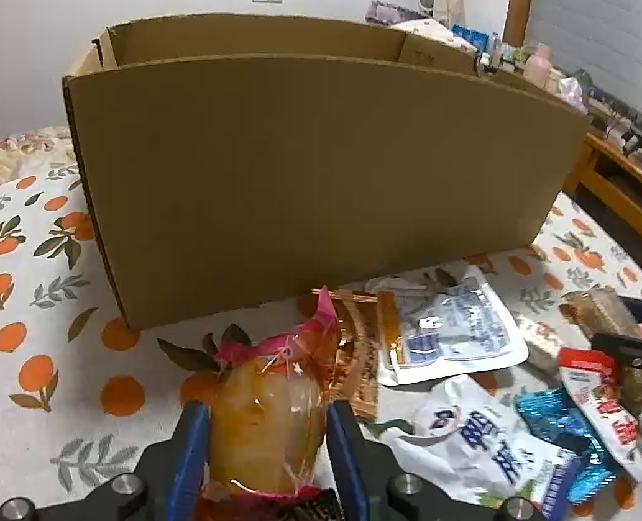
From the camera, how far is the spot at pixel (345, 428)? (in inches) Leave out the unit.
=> 3.8
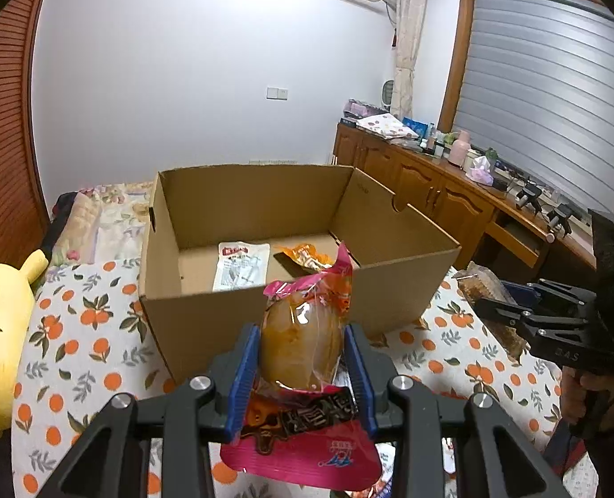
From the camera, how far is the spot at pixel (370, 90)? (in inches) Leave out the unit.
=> 83.6
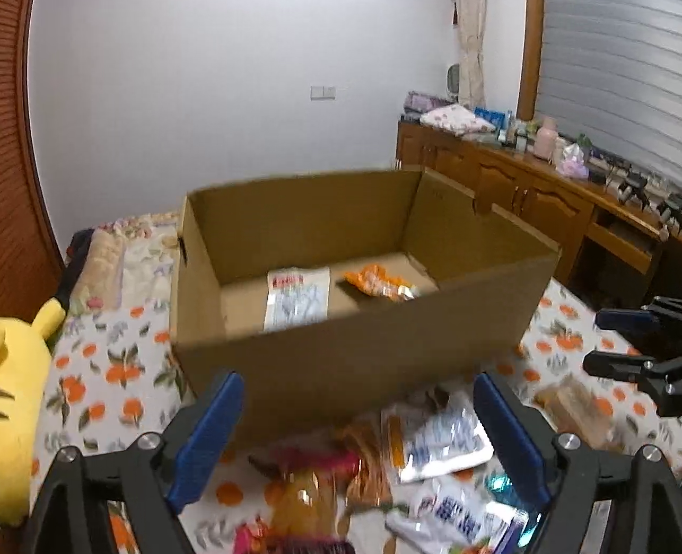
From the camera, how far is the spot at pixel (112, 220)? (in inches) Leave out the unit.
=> 67.1
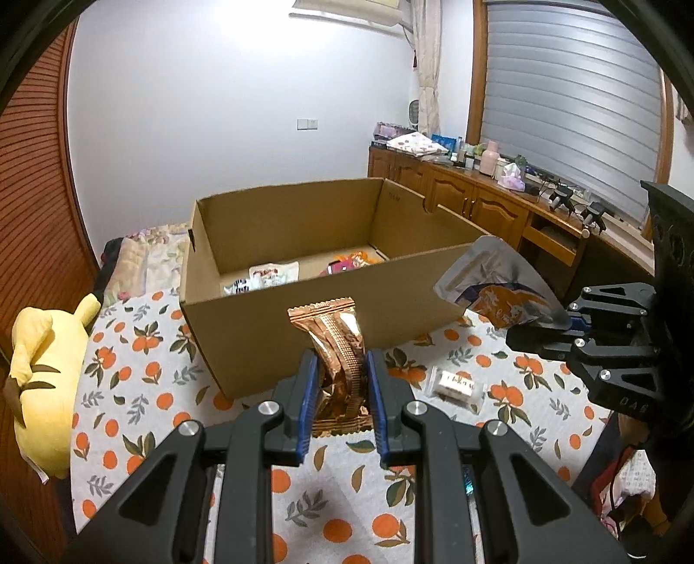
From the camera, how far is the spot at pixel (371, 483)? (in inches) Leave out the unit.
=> 6.6
